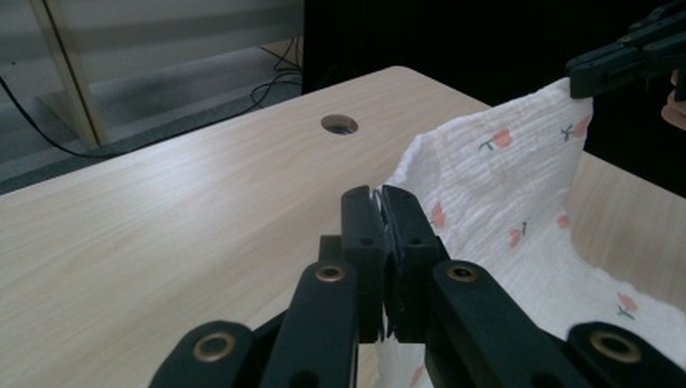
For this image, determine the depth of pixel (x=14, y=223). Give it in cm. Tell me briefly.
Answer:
From the lens, pixel (x=14, y=223) is about 28.7 cm away.
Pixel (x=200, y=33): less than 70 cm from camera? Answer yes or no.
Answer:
No
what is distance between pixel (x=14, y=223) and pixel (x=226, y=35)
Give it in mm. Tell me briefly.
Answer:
The real-world distance between pixel (x=14, y=223) and pixel (x=226, y=35) is approximately 1439 mm.
